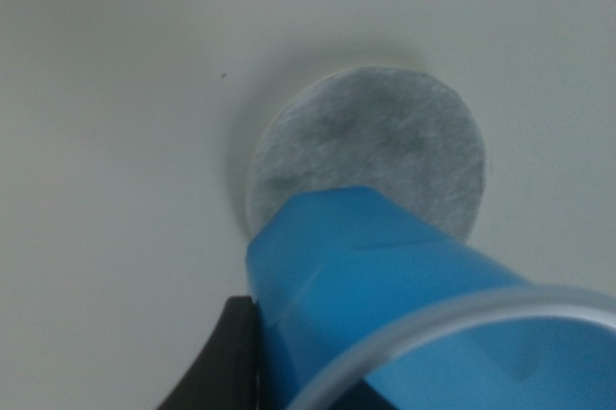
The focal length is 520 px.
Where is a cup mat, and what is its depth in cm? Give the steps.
Pixel: (371, 142)
Opposite edges: (257, 150), (485, 155)
Size in the image = √((485 − 257)² + (155 − 150)²) = 228 px
True size ≈ 8.5 cm
Depth = focal length × true size ÷ size in the image = 520 × 8.5 ÷ 228 = 19.4 cm
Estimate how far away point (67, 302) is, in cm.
19.0
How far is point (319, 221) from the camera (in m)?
0.17
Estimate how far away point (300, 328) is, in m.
0.10
